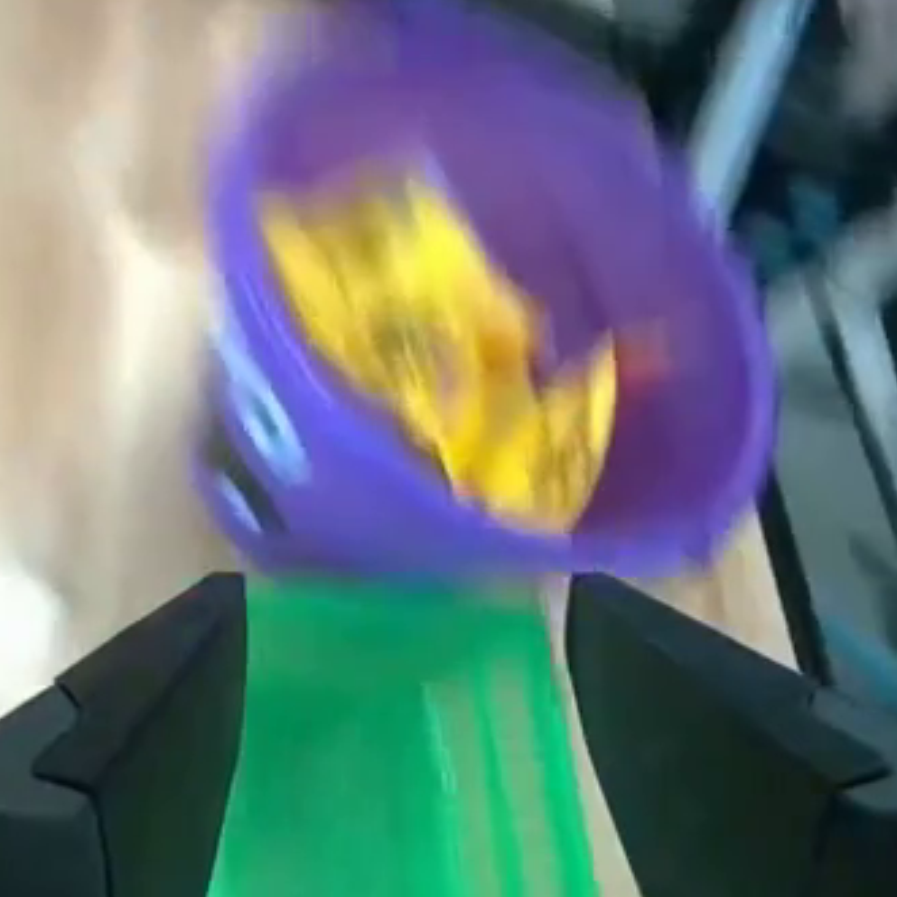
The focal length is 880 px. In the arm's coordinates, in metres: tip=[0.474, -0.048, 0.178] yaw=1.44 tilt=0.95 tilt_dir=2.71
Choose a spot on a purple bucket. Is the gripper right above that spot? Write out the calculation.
Purple bucket: pixel (407, 79)
Going straight down, the gripper lands at: (132, 831)
Gap right in the image ≈ 0.031 m
Gap up in the image ≈ 0.188 m
Image right, in the arm's axes = (cos(yaw), sin(yaw)) = (cos(1.44), sin(1.44)) = (0.130, 0.991)
Image up, in the arm's axes = (-sin(yaw), cos(yaw)) = (-0.991, 0.130)
Move = gap right × image right + gap up × image up = 0.031 × (0.130, 0.991) + 0.188 × (-0.991, 0.130) = (-0.182, 0.055) m
New position = tip + move = (0.474, -0.048) + (-0.182, 0.055) = (0.292, 0.007) m
Length of the move = √((-0.182)² + 0.055²) = 0.190 m
Lined up (within 0.02 m)? 0.190 ≥ 0.02, so no
